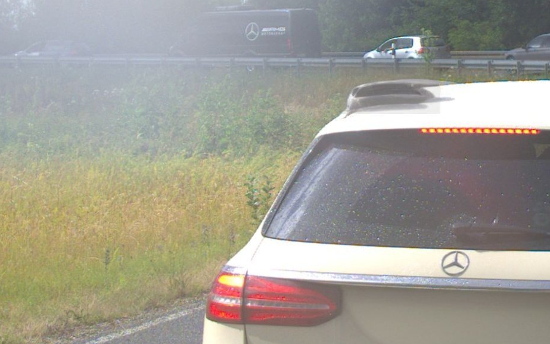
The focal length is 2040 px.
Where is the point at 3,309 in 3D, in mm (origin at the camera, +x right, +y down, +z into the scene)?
(-1823, 921, 13757)

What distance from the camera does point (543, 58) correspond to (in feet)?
219

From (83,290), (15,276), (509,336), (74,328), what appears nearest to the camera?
(509,336)

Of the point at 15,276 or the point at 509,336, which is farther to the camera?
the point at 15,276

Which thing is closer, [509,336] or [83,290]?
[509,336]

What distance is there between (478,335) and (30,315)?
26.2 ft

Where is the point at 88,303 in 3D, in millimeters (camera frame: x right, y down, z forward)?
(-1255, 878, 13755)

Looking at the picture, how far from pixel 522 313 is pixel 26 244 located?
13996 millimetres

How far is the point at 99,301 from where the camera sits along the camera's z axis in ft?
44.8

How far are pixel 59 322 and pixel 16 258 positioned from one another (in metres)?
5.29

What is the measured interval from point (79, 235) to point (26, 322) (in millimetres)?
6210

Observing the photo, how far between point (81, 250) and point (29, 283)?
103 inches

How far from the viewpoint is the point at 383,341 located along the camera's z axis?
5.70m

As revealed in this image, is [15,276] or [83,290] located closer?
[83,290]

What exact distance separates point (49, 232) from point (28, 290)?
4234mm

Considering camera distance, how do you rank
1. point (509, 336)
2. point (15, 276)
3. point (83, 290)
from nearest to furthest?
point (509, 336) → point (83, 290) → point (15, 276)

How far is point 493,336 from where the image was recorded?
569 cm

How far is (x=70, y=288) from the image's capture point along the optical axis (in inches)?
577

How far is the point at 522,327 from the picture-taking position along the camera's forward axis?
5.59 m

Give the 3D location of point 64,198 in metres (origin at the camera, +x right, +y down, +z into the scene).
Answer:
(-2.33, 0.30, 22.63)

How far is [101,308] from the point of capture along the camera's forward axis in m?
13.1

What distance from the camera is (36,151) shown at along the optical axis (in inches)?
1227

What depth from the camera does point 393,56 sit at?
248 feet
